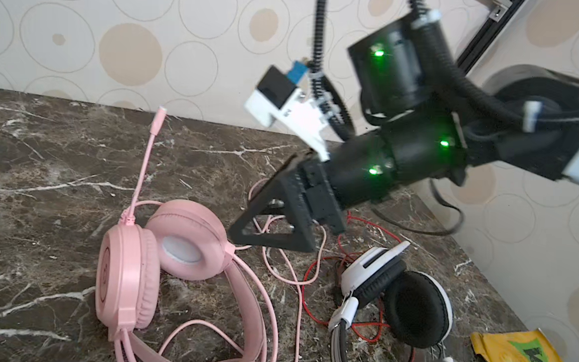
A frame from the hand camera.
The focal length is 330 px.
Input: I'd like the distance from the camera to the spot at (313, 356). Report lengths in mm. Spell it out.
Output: Four hundred thirty-five millimetres
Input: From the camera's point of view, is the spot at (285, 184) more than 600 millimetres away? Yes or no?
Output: No
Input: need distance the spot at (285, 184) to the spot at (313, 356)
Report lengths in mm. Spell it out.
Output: Two hundred sixty-seven millimetres
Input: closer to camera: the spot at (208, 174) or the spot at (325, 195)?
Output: The spot at (325, 195)
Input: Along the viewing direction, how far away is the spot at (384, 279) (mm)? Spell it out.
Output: Four hundred seventy-two millimetres
